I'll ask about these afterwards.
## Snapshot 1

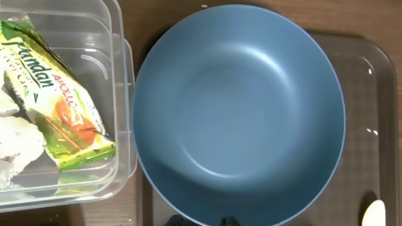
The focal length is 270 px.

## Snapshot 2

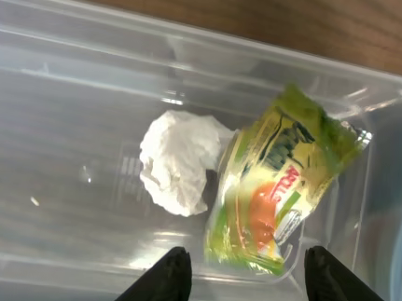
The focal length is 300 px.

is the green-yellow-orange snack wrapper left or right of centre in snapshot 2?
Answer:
right
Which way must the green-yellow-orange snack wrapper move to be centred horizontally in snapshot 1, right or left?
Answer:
right
